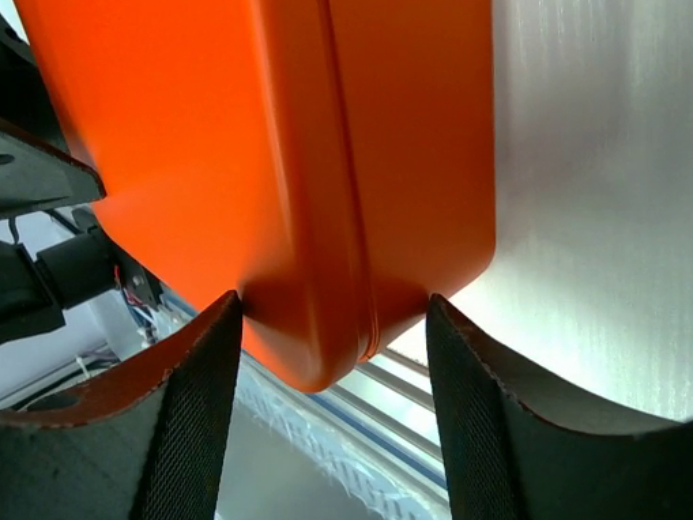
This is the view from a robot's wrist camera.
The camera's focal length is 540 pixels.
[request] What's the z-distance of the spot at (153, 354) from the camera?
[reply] 0.095 metres.
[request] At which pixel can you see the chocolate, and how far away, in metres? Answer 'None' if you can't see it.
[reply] None
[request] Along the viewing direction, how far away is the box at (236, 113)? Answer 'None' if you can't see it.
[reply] 0.100 metres.
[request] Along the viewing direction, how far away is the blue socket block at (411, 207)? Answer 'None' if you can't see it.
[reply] None
